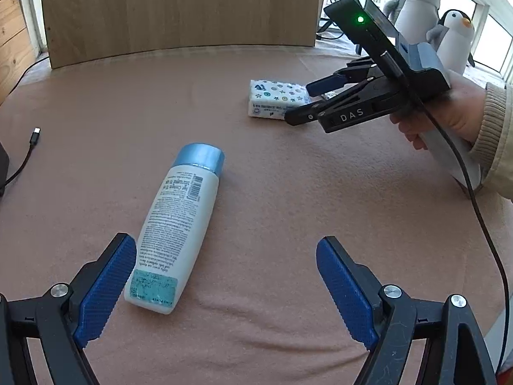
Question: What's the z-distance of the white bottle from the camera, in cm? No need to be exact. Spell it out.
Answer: Eighteen centimetres

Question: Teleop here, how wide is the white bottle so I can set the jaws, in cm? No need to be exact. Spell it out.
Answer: Five centimetres

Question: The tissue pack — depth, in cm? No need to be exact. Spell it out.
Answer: Twenty-nine centimetres

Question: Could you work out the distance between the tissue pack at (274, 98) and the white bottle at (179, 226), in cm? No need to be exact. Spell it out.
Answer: Nineteen centimetres

